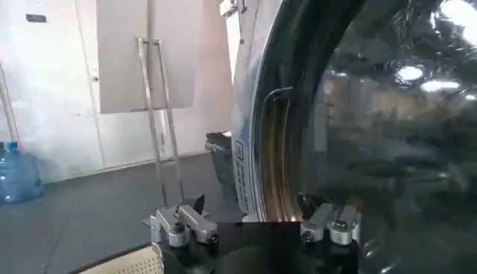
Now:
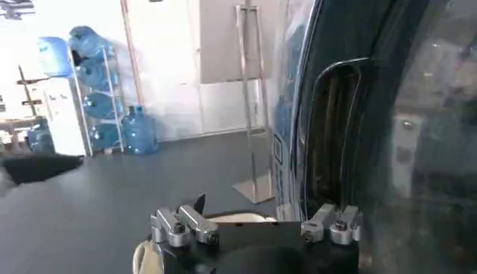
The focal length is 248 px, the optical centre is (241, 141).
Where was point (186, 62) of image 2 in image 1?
[79, 91]
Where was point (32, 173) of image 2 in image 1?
out of view
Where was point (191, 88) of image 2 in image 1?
[86, 119]
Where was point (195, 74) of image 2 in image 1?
[92, 103]
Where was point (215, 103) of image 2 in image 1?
[116, 134]
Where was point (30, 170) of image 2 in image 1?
out of view
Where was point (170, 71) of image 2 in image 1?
[58, 100]
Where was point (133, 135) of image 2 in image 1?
[2, 178]
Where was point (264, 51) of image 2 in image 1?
[168, 82]
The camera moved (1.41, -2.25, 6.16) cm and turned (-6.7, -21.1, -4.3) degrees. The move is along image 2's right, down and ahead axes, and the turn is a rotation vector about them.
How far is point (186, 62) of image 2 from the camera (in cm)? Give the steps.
Match in image 1: (79, 91)
Lens distortion: small
Without the rotation = (79, 91) rotated by (6.7, 21.1, 4.3) degrees = (190, 62)
Disparity in x = 190 − 186 = 4 px, too small to triangulate
Depth ≈ 286.8 cm
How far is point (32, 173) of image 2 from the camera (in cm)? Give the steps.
Match in image 1: out of view, so can't triangulate
Depth ≈ 20.4 cm
